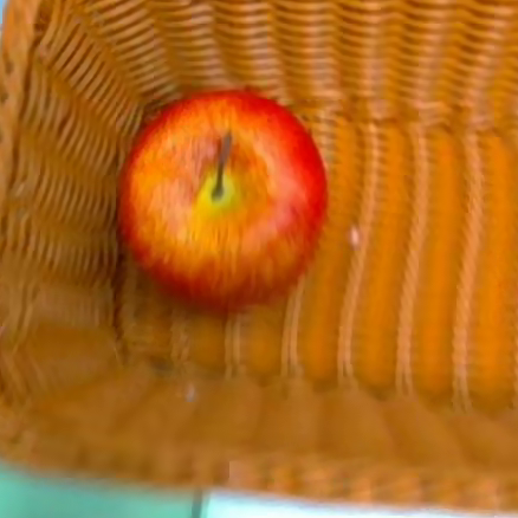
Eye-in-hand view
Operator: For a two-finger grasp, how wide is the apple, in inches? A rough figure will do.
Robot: ~3 in.
